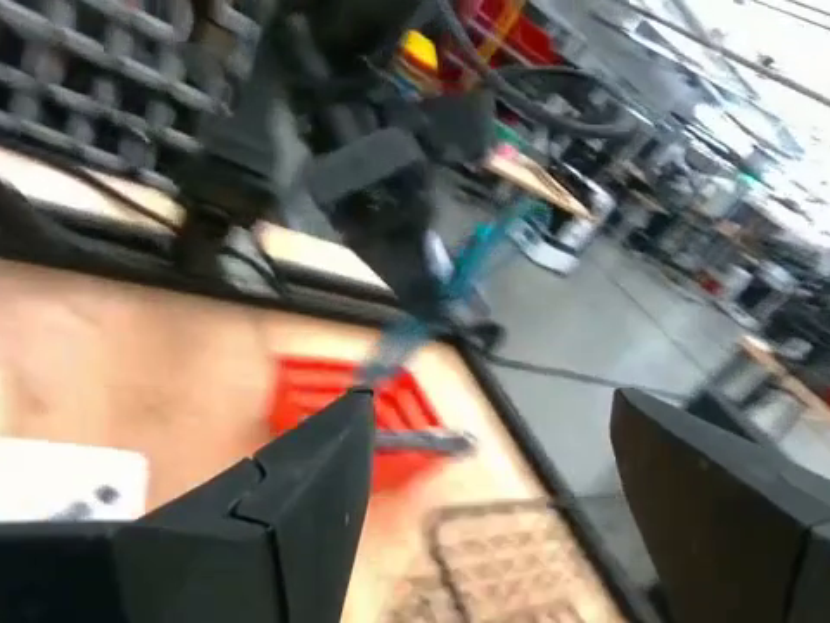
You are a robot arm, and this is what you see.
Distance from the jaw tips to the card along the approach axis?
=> Around 176 millimetres forward.
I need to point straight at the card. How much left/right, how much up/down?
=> The offset is 236 millimetres to the left and 150 millimetres down.
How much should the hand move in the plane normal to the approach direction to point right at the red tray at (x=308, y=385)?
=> To center the red tray at (x=308, y=385) on the tool axis, the gripper moves 125 millimetres to the left and 177 millimetres down.
